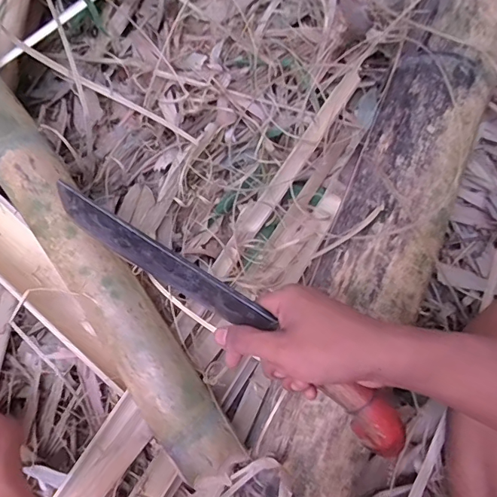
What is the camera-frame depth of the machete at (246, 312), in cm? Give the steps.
Edges: (60, 181), (403, 445)
Actual size across the view: about 35.0 cm
Size in the image = sqrt((403 - 60)^2 + (445 - 181)^2) = 433 px
Focal length: about 450 px
Depth = focal length * actual size / size in the image = 450 * 35.0 / 433 = 36.4 cm
